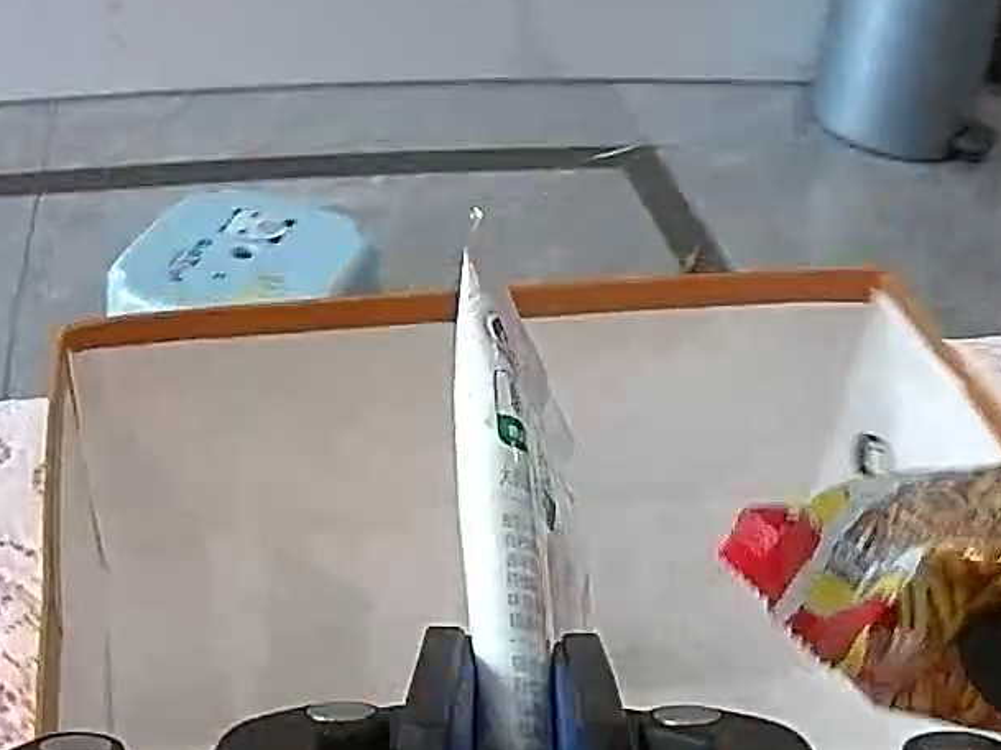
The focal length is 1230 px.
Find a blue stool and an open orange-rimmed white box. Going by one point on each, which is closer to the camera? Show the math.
Blue stool: at (240, 249), depth: about 104.5 cm
Open orange-rimmed white box: at (258, 520), depth: about 42.0 cm
Depths: 42.0 < 104.5
Closer to the camera: open orange-rimmed white box
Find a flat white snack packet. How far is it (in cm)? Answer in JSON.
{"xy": [512, 489], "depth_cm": 14.0}
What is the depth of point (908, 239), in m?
1.47
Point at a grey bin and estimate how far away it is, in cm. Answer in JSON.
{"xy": [908, 4], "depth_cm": 150.7}
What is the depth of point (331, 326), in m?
0.38
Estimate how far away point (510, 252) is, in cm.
135.4
